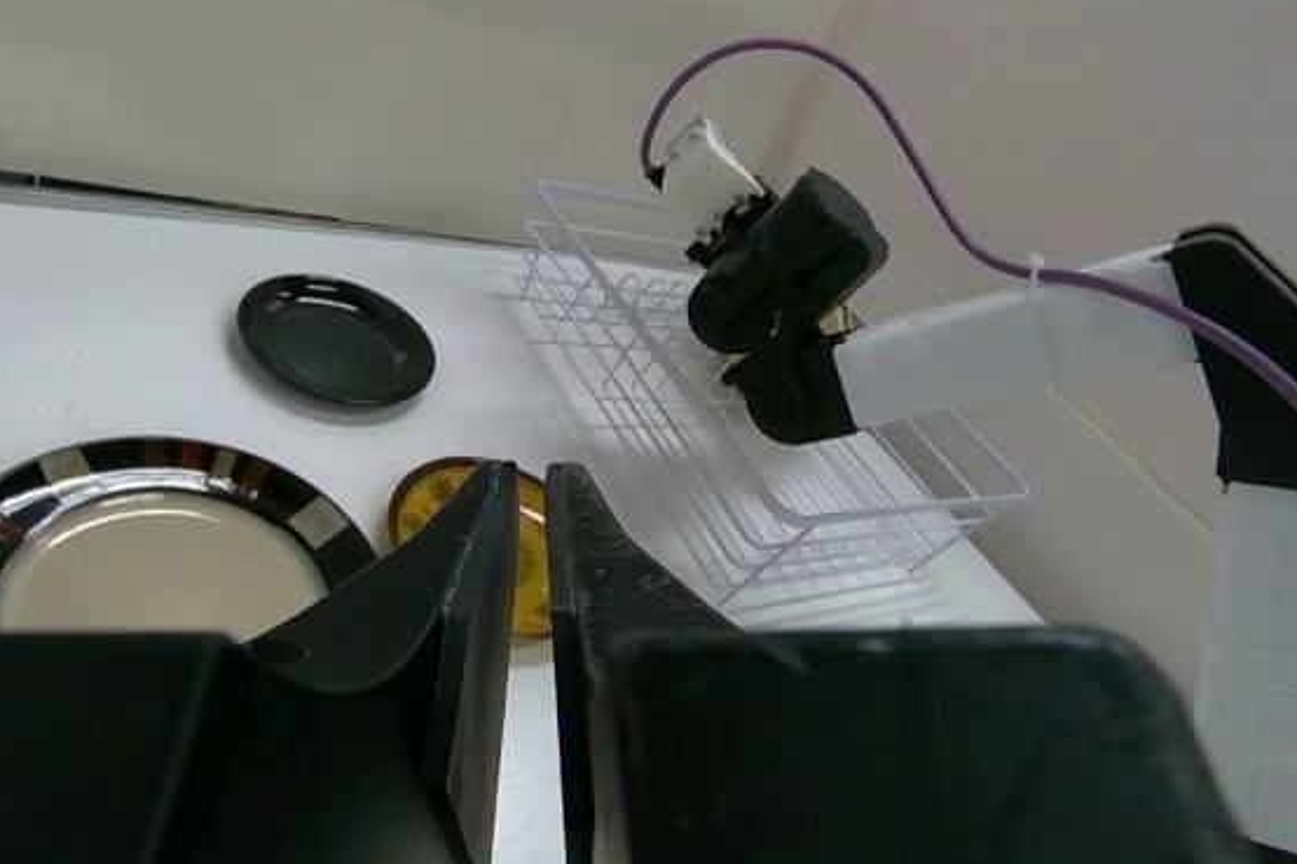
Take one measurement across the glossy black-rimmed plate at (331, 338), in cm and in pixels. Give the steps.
Physical size ≈ 14.6 cm
Edge pixels: (240, 309), (431, 372)
Apparent size = sqrt((431 - 240)^2 + (372 - 309)^2) = 201 px
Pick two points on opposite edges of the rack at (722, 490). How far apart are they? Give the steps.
Physical size ≈ 45.2 cm
Edge pixels: (518, 284), (923, 571)
Apparent size = sqrt((923 - 518)^2 + (571 - 284)^2) = 496 px
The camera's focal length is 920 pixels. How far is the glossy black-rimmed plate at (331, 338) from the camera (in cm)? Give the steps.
Depth = focal length * physical size / apparent size = 920 * 14.6 / 201 = 66.8 cm
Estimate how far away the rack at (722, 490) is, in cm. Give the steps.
Depth = focal length * physical size / apparent size = 920 * 45.2 / 496 = 83.8 cm
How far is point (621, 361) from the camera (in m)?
0.865
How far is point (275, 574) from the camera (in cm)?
50.2
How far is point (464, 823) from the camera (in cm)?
8.9
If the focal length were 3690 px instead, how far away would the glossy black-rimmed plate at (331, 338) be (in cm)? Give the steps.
Depth = focal length * physical size / apparent size = 3690 * 14.6 / 201 = 268.0 cm
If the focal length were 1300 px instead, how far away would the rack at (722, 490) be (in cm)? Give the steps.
Depth = focal length * physical size / apparent size = 1300 * 45.2 / 496 = 118.5 cm
